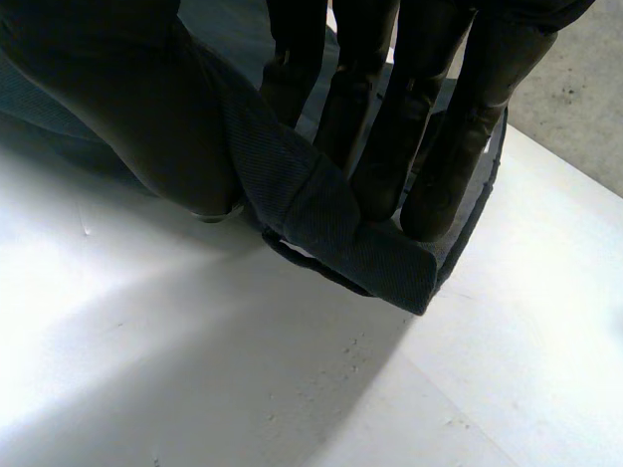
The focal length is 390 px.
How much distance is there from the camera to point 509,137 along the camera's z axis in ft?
1.74

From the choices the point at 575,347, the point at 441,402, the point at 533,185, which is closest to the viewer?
the point at 441,402

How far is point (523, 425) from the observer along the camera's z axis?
16.9 cm

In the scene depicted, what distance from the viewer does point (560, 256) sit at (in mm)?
307

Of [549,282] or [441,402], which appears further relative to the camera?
[549,282]

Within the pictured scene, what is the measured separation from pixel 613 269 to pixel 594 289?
6.3 centimetres

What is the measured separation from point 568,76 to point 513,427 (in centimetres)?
55.2

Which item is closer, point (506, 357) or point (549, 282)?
point (506, 357)

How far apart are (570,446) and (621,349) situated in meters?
0.11

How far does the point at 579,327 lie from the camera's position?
0.24 meters

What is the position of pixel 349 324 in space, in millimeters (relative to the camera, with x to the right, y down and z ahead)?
(17, 39, 171)

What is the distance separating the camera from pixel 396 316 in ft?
0.61

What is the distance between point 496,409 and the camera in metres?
0.17

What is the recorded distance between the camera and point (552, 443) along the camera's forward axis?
16.8cm

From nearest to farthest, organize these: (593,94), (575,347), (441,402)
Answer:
(441,402) → (575,347) → (593,94)

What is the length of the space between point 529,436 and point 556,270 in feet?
0.53

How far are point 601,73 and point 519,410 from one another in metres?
0.54

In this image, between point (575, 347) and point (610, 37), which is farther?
point (610, 37)

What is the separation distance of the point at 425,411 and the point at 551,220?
0.28 meters

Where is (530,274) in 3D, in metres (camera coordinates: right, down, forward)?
(0.150, 0.028, 0.268)

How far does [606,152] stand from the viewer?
21.35 inches

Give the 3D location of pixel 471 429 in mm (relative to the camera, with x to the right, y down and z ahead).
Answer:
(64, 79, 158)

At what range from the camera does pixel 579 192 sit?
47.2 cm
